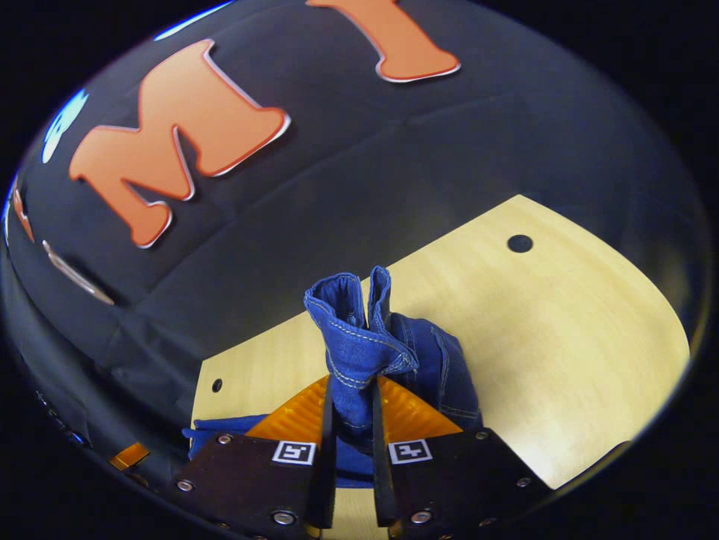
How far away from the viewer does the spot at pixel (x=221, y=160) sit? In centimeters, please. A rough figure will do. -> approx. 28 cm
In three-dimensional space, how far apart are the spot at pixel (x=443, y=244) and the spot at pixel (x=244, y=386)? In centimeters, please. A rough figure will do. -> approx. 41 cm
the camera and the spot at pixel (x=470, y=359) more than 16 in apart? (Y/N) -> N
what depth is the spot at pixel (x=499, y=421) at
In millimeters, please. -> approx. 140 mm
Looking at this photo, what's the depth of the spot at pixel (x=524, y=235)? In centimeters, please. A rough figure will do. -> approx. 29 cm
